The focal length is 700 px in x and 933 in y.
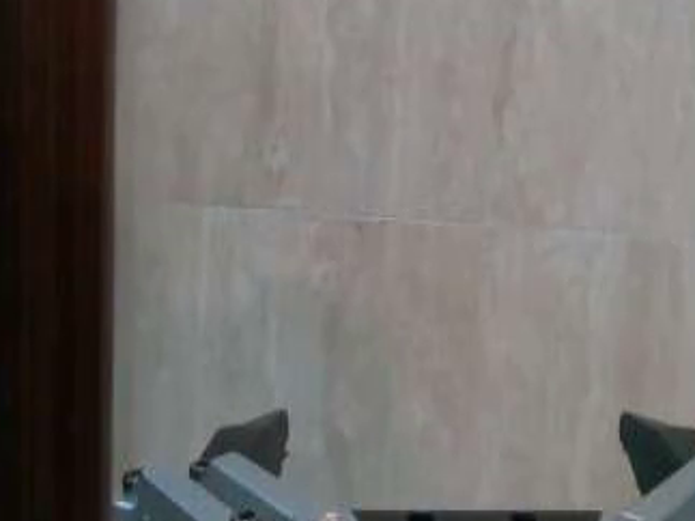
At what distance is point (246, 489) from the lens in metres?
0.15

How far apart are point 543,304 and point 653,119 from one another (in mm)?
118

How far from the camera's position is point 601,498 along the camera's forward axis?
18.51 inches

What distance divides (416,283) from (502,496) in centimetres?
12.4

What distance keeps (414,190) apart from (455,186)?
0.088ft

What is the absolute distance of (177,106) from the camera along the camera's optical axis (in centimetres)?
45.0

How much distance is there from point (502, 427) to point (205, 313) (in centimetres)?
20.3

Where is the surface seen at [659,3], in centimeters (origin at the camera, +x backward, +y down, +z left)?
(-43.4, -12.7, -20.5)

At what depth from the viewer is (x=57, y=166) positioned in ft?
1.43

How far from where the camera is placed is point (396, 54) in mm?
443

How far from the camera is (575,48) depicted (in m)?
0.44

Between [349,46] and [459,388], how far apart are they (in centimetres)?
18.2

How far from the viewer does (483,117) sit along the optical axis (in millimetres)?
446

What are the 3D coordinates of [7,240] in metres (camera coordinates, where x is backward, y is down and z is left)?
(-0.454, -0.010, 0.207)

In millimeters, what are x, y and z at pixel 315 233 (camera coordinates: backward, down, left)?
(-456, -13, 19)

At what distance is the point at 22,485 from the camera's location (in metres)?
0.46

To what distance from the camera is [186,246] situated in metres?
0.46

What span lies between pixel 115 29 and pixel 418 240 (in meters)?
0.21
